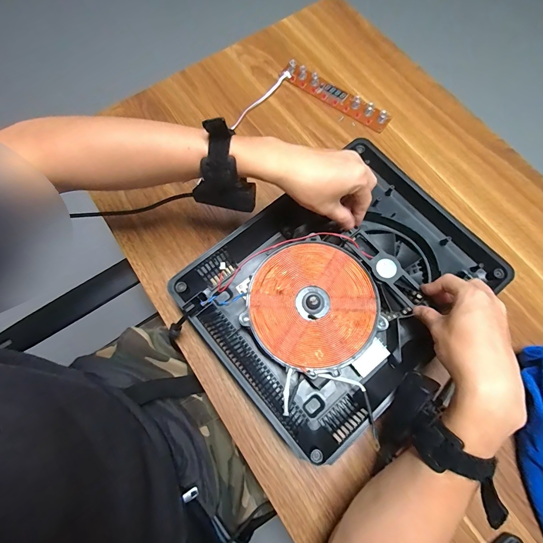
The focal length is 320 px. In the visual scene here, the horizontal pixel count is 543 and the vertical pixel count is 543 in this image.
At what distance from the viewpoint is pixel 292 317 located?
0.385 metres

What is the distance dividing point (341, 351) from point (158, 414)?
1.015 feet

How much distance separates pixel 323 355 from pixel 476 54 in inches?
94.63

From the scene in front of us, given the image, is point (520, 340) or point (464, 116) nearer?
point (520, 340)

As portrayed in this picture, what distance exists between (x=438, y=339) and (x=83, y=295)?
53.8cm

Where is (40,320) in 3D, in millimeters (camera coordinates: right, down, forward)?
(-382, 80, 531)

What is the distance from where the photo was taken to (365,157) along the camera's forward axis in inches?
17.96

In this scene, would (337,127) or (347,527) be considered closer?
(347,527)

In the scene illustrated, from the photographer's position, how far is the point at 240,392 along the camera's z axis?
1.335 ft

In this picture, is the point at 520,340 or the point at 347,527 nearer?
the point at 347,527

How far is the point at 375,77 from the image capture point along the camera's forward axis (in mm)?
555

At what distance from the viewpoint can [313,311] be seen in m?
0.387

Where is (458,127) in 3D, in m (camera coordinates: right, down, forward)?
(0.309, -0.238, 0.530)

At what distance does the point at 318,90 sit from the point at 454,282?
1.315 ft

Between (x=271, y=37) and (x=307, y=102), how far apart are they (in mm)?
158

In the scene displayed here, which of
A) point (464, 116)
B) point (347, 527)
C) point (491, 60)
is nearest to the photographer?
point (347, 527)

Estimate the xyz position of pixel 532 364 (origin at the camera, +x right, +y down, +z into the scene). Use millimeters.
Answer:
(314, 112, 387)

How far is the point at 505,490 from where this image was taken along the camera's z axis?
14.53 inches

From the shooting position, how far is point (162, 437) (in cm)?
47.0

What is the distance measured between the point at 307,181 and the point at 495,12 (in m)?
2.442

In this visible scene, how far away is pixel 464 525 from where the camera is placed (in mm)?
367

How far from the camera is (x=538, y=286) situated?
1.459 ft

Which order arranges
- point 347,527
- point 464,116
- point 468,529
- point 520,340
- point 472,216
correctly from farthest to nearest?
point 464,116 → point 472,216 → point 520,340 → point 468,529 → point 347,527
